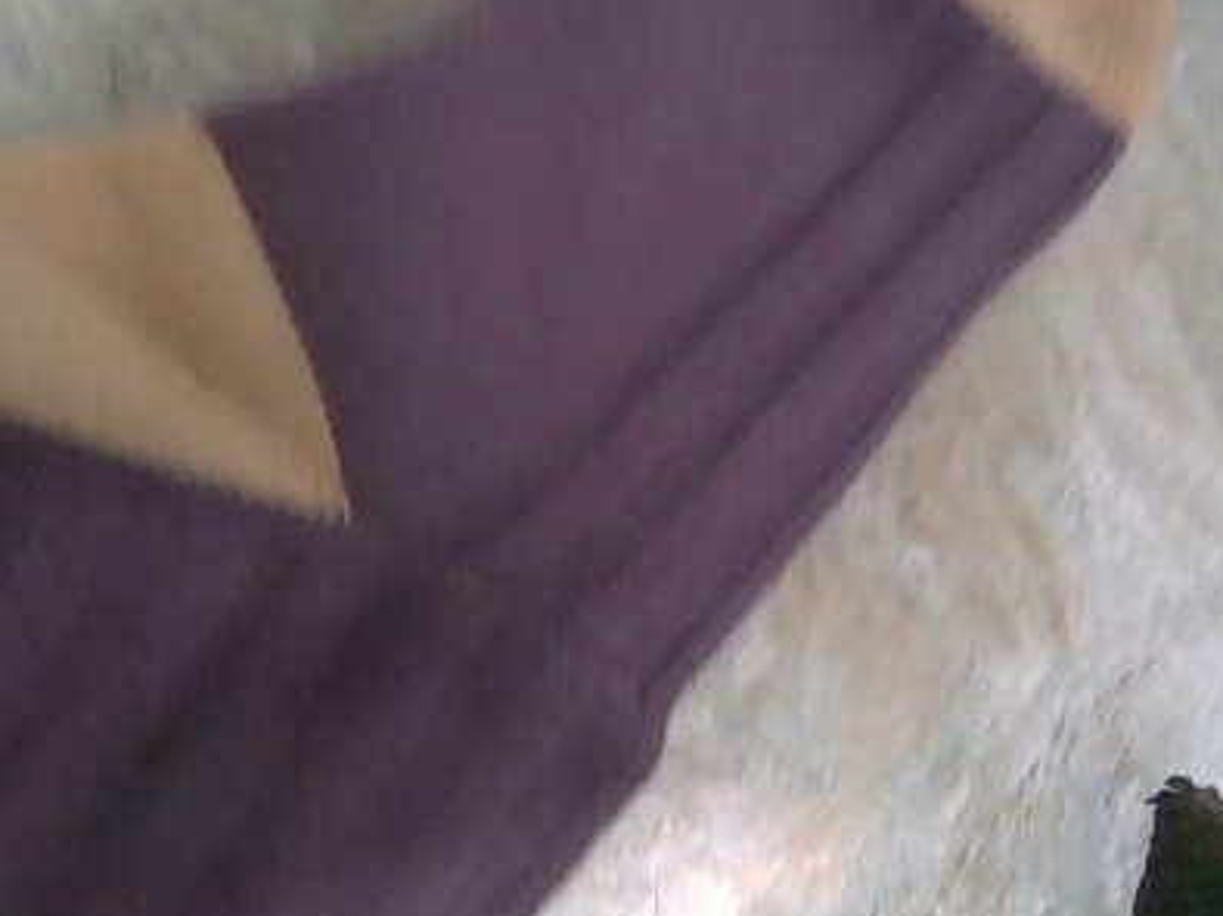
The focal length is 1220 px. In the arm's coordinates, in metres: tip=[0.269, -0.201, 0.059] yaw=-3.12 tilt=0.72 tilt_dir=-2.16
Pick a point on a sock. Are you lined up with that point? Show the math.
Sock: pixel (339, 442)
Spot straight below the gripper: (395, 787)
Gap right in the picture ≈ -0.008 m
Gap up in the picture ≈ 0.036 m
Picture right, in the arm's axes = (cos(yaw), sin(yaw)) = (cos(-3.12), sin(-3.12)) = (-1.000, -0.022)
Picture up, in the arm's axes = (-sin(yaw), cos(yaw)) = (0.022, -1.000)
Move = gap right × picture right + gap up × picture up = -0.008 × (-1.000, -0.022) + 0.036 × (0.022, -1.000) = (0.009, -0.036) m
Goal = tip + move = (0.269, -0.201) + (0.009, -0.036) = (0.278, -0.237) m
Distance to move = √(0.009² + (-0.036)²) = 0.037 m
Lined up (within 0.02 m)? 0.037 ≥ 0.02, so no
